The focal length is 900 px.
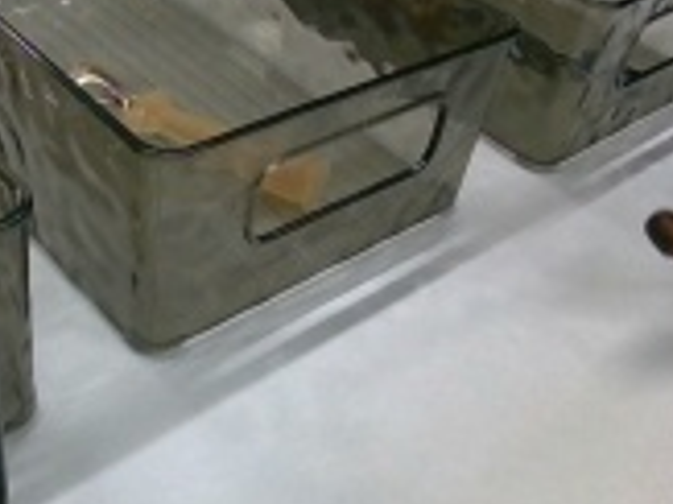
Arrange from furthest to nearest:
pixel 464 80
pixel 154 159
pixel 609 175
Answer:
pixel 609 175 > pixel 464 80 > pixel 154 159

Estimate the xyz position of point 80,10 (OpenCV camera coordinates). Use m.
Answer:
(-0.122, -0.114, 0.425)

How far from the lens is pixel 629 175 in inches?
15.65

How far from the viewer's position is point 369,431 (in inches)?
10.44

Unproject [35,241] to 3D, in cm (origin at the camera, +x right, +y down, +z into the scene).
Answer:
(-10.3, -0.3, 30.0)

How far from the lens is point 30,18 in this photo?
41.4 centimetres

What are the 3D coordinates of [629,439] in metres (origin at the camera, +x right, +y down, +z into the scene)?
(0.090, 0.058, 0.280)

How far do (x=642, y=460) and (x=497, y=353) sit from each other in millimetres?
55

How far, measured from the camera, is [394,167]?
36.5 centimetres

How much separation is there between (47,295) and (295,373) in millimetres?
84

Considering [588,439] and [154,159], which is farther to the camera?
[588,439]

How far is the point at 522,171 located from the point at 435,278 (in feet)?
0.284

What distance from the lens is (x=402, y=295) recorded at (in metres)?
0.313

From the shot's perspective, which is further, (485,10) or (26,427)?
(485,10)

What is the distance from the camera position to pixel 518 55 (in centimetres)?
37.1

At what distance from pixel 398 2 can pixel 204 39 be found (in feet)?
0.377

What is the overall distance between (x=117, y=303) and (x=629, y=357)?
17.2cm

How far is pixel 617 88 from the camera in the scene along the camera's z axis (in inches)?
15.20

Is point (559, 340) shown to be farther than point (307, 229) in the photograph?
Yes

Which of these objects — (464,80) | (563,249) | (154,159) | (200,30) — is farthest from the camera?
(200,30)

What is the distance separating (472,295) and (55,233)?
0.144 m

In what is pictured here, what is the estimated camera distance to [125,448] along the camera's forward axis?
0.245 m

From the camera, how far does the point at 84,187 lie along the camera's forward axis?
25.6cm
